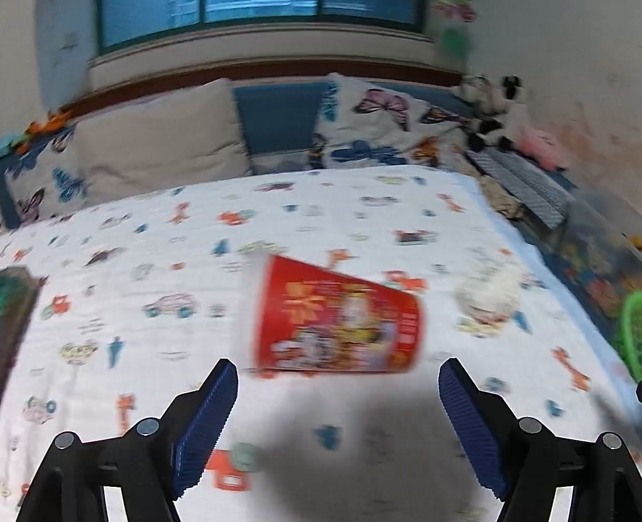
Input: So how far away from us is the crumpled white tissue near <486, 290> in this picture? No need to be exact.
Output: about 0.23 m
Input: Give the depth of the spot at pixel <353, 144> relative to the camera. No need to be exact.
Output: about 1.04 m
Input: What is the distance between the camera and the red printed paper cup near <337, 319>? No need to be exact.
Output: about 0.18 m
